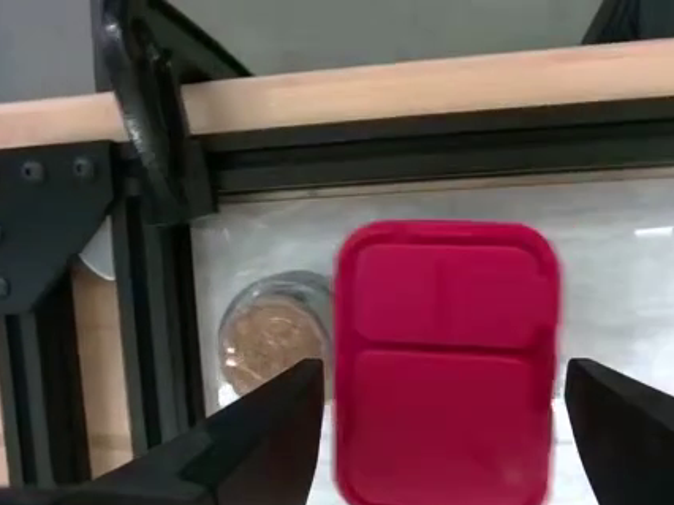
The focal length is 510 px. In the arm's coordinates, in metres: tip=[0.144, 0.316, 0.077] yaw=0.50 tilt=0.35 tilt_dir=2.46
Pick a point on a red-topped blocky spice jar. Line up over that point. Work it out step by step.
Red-topped blocky spice jar: at (446, 372)
Going straight down, the gripper lands at: (447, 379)
Offset right in the image ~ 0.000 m
Offset up in the image ~ 0.002 m
Image right, in the arm's axes = (cos(yaw), sin(yaw)) = (cos(0.50), sin(0.50)) = (0.878, 0.479)
Image up, in the arm's axes = (-sin(yaw), cos(yaw)) = (-0.479, 0.878)
Move = offset right * image right + offset up * image up = 0.000 * (0.878, 0.479) + 0.002 * (-0.479, 0.878) = (-0.001, 0.002) m
Target = tip + move = (0.144, 0.316) + (-0.001, 0.002) = (0.143, 0.318) m
Distance to move = sqrt((-0.001)**2 + 0.002**2) = 0.002 m
Lined up already (within 0.02 m)? 0.002 < 0.02, so yes
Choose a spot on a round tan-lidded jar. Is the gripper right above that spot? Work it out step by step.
Round tan-lidded jar: at (274, 331)
Going straight down, the gripper lands at: (447, 379)
Offset right in the image ~ -0.047 m
Offset up in the image ~ 0.008 m
Image right, in the arm's axes = (cos(yaw), sin(yaw)) = (cos(0.50), sin(0.50)) = (0.878, 0.479)
Image up, in the arm's axes = (-sin(yaw), cos(yaw)) = (-0.479, 0.878)
Move = offset right * image right + offset up * image up = -0.047 * (0.878, 0.479) + 0.008 * (-0.479, 0.878) = (-0.045, -0.015) m
Target = tip + move = (0.144, 0.316) + (-0.045, -0.015) = (0.099, 0.301) m
Distance to move = sqrt((-0.045)**2 + (-0.015)**2) = 0.047 m
Lined up (within 0.02 m)? 0.047 >= 0.02, so no
